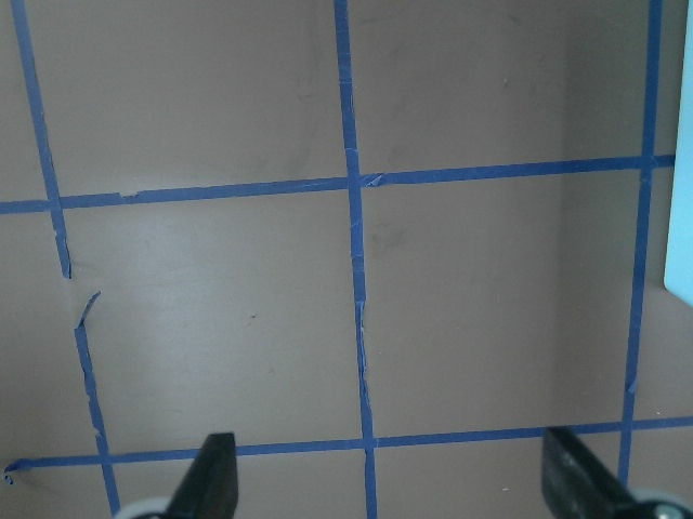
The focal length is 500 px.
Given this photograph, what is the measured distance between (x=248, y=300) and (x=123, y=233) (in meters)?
0.116

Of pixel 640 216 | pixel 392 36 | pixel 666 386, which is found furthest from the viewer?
pixel 666 386

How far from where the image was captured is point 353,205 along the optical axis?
413 mm

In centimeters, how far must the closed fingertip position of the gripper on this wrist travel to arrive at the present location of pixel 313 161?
28.2

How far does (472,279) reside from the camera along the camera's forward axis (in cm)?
42.8

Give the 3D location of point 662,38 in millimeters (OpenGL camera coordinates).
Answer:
(239, 169, -381)

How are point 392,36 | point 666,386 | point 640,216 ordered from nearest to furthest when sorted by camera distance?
point 392,36, point 640,216, point 666,386

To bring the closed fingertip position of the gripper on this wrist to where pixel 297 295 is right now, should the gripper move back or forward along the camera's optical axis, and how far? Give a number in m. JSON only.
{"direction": "forward", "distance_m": 0.272}

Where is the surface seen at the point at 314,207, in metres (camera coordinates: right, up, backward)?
(-0.028, 0.043, -0.413)

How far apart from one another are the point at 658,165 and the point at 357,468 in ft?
1.218

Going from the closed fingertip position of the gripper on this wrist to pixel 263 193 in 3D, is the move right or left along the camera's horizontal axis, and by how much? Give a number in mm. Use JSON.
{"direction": "left", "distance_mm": 81}

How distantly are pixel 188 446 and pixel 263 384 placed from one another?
0.316 feet

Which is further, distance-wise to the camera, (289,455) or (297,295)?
(289,455)

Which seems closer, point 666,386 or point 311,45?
point 311,45

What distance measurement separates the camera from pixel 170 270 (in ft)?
1.398

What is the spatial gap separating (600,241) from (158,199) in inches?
14.45

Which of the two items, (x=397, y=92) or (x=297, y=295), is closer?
(x=397, y=92)

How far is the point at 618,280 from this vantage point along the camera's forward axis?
1.406 feet

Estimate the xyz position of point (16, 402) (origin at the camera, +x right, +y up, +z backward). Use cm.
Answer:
(-30.3, -13.1, -45.7)

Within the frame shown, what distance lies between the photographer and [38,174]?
1.333 ft

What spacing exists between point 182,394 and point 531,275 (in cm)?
32.5

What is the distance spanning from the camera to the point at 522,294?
432 millimetres

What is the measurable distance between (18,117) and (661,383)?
1.935 ft

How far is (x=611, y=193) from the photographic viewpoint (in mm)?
410

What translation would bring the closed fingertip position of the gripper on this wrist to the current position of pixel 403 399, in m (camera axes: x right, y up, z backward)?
(0.038, -0.069, -0.296)

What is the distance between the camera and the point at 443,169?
0.405 metres

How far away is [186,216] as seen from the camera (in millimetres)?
415
